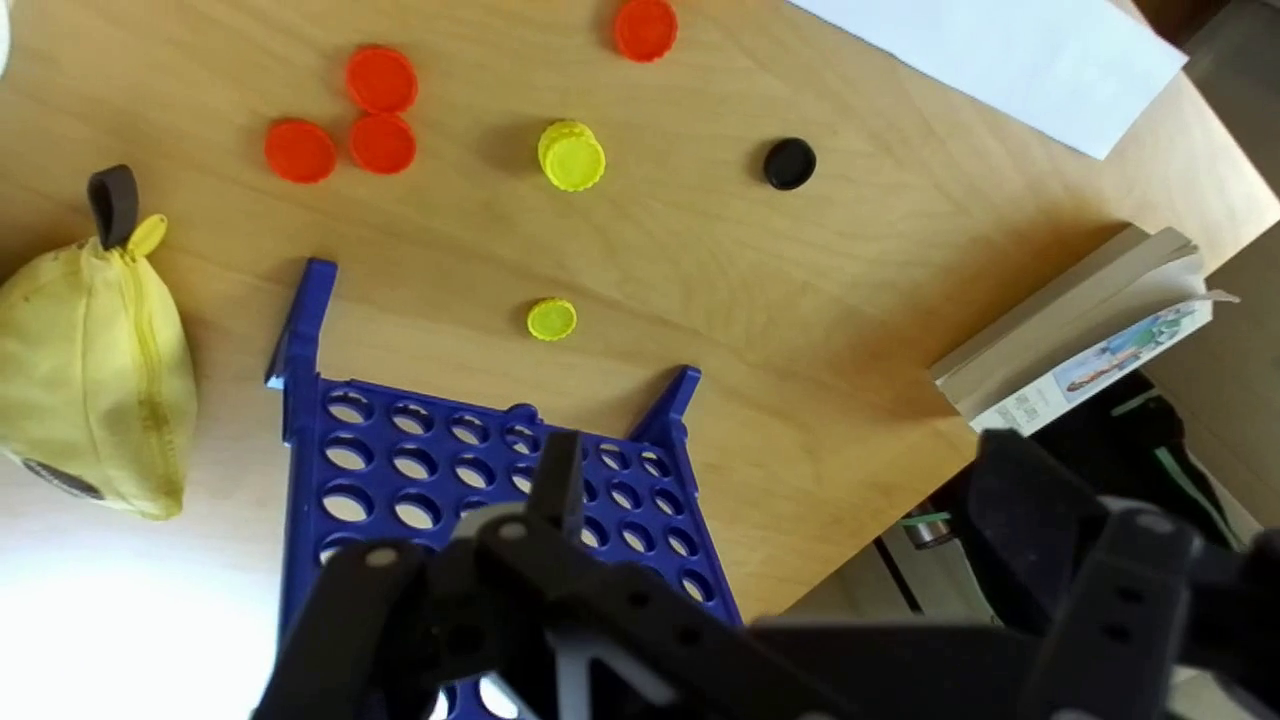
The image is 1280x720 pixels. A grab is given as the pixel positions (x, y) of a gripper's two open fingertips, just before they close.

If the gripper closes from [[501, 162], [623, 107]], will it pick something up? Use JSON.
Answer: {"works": true}

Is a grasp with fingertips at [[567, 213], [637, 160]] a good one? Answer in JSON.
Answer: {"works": false, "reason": "misses"}

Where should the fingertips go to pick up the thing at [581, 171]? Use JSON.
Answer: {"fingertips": [[522, 168], [616, 134]]}

